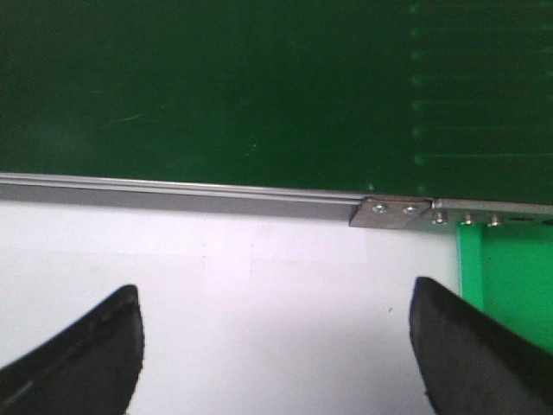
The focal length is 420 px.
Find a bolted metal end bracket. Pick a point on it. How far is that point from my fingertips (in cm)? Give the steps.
Where the fingertips would meet: pixel (284, 314), depth ≈ 11.7 cm
Bolted metal end bracket: pixel (386, 212), depth ≈ 24.0 cm
Forward = object depth - fingertip depth = 24.0 - 11.7 = 12.3 cm
Right of the fingertips ≈ 6.1 cm
Down from the fingertips ≈ -2.4 cm
Straight-line distance = √(forward² + right² + down²) = √(12.3² + 6.1² + (-2.4)²) = 13.9 cm
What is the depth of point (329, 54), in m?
0.238
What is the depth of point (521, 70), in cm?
23.6
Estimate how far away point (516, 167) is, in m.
0.223
